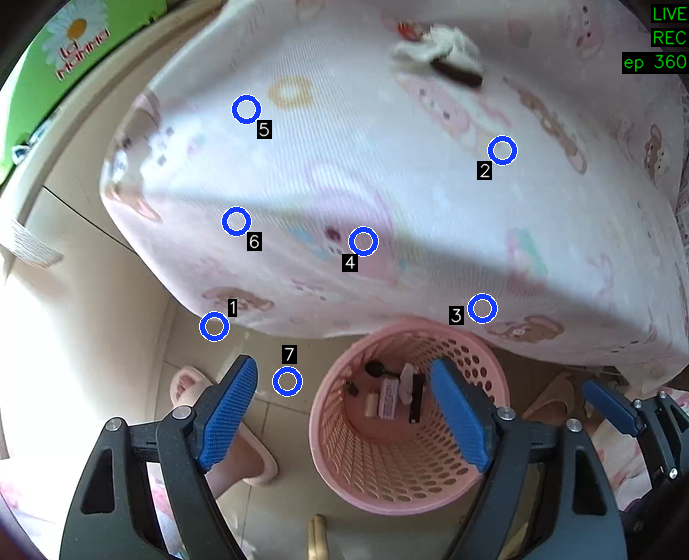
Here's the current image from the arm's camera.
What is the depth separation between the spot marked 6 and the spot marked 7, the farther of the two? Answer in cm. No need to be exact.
around 37 centimeters
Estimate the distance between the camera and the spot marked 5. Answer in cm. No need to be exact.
around 10 centimeters
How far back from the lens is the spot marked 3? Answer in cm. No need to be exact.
around 12 centimeters
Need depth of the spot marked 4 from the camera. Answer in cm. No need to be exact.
around 9 centimeters
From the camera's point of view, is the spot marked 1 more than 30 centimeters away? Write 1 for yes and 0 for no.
1
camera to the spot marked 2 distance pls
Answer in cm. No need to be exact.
around 10 centimeters
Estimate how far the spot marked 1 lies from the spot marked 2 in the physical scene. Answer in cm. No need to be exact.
around 53 centimeters
